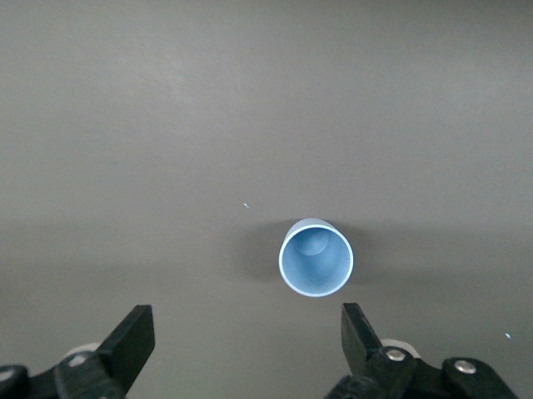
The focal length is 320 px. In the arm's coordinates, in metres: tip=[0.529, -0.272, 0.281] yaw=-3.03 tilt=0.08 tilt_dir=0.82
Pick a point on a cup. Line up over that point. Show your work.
Cup: at (315, 253)
Spot straight below the gripper: (274, 219)
Error right in the picture ≈ 0.056 m
Error up in the picture ≈ -0.049 m
Picture right, in the arm's axes = (cos(yaw), sin(yaw)) = (cos(-3.03), sin(-3.03)) = (-0.994, -0.111)
Picture up, in the arm's axes = (-sin(yaw), cos(yaw)) = (0.111, -0.994)
Move = error right × picture right + error up × picture up = 0.056 × (-0.994, -0.111) + (-0.049) × (0.111, -0.994) = (-0.061, 0.042) m
Goal = tip + move = (0.529, -0.272) + (-0.061, 0.042) = (0.468, -0.230) m
Length of the move = √((-0.061)² + 0.042²) = 0.074 m
Already lined up (within 0.02 m)? 0.074 ≥ 0.02, so no
